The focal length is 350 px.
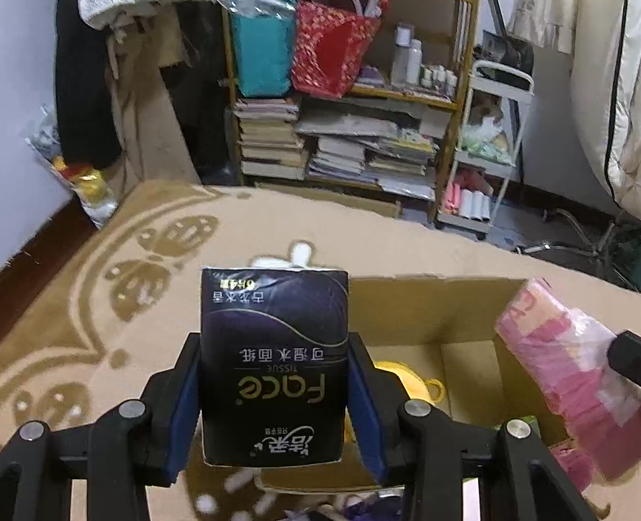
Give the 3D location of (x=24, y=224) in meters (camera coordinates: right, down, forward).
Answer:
(-0.974, -0.115, 0.850)

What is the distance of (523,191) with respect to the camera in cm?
125.7

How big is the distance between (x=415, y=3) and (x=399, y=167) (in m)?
0.557

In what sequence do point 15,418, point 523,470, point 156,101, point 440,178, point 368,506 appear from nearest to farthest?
point 523,470
point 368,506
point 15,418
point 156,101
point 440,178

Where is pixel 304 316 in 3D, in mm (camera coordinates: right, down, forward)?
(-5, 17, 102)

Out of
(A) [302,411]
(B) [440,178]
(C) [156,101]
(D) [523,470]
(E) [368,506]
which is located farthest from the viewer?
(B) [440,178]

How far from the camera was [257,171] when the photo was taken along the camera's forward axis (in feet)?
3.704

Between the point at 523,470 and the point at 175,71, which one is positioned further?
the point at 175,71

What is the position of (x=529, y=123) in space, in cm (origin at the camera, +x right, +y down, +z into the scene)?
(80.5, -49.9, 107.6)

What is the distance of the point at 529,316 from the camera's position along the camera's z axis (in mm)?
176

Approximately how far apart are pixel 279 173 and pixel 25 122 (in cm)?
87.1

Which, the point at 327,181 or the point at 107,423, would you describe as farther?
the point at 327,181

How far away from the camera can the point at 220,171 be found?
117.3 cm

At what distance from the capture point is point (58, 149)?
79.2 cm

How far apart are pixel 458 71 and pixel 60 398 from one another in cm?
113.5

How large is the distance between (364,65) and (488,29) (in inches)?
18.99

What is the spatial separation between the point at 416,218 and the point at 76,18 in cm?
121.5

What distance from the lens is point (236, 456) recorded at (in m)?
0.095

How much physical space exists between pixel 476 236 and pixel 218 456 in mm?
1197

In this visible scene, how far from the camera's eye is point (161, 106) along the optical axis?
0.893m

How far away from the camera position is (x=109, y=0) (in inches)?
17.93

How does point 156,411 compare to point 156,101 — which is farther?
point 156,101

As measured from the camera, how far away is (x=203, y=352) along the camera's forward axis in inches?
3.84
